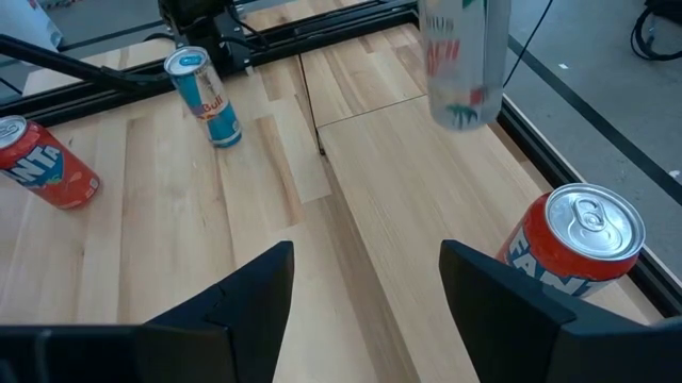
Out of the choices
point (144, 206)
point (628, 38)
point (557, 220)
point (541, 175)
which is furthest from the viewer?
point (628, 38)

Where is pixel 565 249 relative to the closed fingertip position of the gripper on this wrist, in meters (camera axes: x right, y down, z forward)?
(0.125, 0.015, 0.095)

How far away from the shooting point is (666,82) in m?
1.639

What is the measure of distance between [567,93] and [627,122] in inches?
11.24

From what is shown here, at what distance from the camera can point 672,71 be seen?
1.672 meters

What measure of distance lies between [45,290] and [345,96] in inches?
18.54

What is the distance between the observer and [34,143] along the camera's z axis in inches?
15.41

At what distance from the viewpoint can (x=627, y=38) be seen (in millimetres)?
1838

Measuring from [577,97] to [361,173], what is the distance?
1.745m

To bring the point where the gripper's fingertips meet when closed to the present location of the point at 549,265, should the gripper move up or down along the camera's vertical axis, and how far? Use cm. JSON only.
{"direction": "down", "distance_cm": 2.7}

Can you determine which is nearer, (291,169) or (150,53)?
(291,169)

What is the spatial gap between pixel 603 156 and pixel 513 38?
901 mm

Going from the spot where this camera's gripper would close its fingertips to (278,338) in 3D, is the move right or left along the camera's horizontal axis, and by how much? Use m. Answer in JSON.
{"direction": "left", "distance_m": 0.026}

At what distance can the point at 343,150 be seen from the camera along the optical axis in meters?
0.421

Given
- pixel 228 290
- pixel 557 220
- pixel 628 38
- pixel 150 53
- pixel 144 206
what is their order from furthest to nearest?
pixel 628 38
pixel 150 53
pixel 144 206
pixel 557 220
pixel 228 290

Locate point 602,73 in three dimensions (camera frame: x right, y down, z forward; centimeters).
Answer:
(132.7, -60.4, 171.8)

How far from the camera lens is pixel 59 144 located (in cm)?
42.3

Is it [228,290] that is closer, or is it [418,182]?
[228,290]

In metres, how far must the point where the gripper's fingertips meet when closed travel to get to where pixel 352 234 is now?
0.301

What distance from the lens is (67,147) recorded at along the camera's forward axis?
54.4cm

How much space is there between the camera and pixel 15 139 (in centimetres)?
38.0

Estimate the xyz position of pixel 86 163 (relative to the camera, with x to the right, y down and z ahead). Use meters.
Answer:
(-0.384, -0.046, 0.518)

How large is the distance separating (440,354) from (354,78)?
433 millimetres

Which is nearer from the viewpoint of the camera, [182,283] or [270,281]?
[270,281]

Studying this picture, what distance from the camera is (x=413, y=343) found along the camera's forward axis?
0.293 metres

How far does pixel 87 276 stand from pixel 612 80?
86.31 inches

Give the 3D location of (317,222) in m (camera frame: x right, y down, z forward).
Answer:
(-0.027, 0.036, 0.422)
